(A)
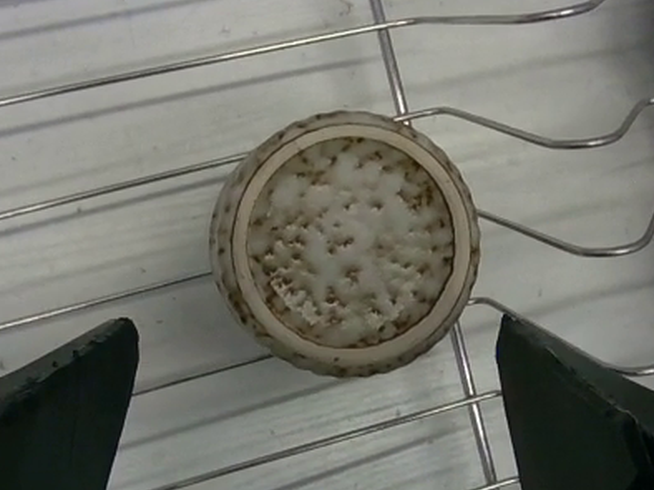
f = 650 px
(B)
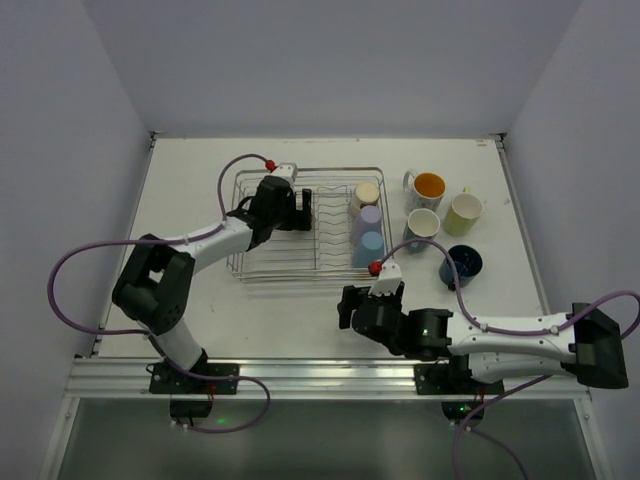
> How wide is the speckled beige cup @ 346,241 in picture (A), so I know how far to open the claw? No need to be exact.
roughly 6 centimetres
